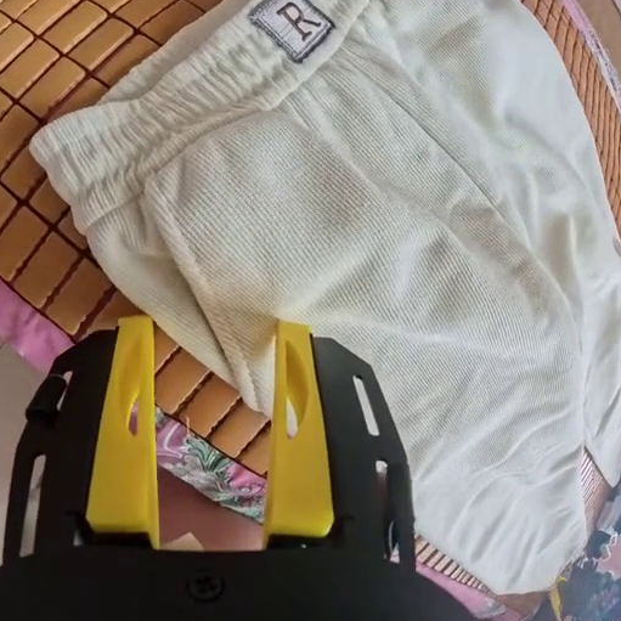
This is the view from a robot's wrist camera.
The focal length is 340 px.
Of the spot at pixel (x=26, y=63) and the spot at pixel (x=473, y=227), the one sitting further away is the spot at pixel (x=473, y=227).
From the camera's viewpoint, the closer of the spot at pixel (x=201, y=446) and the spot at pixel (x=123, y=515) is the spot at pixel (x=123, y=515).
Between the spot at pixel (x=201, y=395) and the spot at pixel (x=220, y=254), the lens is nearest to the spot at pixel (x=220, y=254).
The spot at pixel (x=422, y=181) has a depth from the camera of 20.7 centimetres.
